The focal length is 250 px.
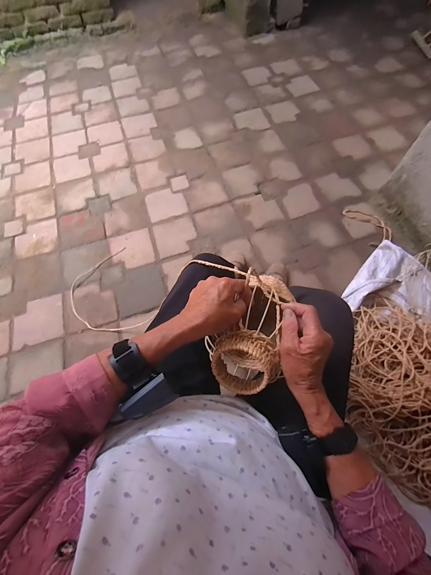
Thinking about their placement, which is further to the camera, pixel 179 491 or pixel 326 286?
pixel 326 286

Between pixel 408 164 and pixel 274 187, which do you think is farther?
pixel 274 187

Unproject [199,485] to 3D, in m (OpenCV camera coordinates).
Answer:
(-0.015, 0.182, 0.229)

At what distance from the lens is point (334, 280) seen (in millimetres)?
1010

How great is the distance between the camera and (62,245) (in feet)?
3.79

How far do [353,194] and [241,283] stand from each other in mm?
1154

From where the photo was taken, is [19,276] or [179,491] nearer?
[179,491]

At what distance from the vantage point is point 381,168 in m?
1.26

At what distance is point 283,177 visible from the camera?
49.03 inches

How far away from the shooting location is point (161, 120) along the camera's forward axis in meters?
1.49

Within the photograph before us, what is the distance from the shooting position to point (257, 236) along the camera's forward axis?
1106 millimetres

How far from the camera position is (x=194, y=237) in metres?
1.12

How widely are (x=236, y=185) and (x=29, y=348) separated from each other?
1134 mm

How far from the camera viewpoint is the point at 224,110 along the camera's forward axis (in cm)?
148.6

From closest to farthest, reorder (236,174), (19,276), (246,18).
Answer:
(19,276) < (236,174) < (246,18)

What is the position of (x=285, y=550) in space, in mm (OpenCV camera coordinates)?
(57, 211, 200)

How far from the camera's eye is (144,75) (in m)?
1.70

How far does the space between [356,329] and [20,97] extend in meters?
2.49

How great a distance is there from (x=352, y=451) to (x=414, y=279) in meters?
0.96

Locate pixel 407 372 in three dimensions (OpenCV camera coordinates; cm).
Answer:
(59.6, 26.3, 76.3)

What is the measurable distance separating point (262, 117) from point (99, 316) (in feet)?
4.65

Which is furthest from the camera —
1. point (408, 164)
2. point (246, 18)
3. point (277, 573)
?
point (246, 18)

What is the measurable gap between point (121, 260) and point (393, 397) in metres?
1.10
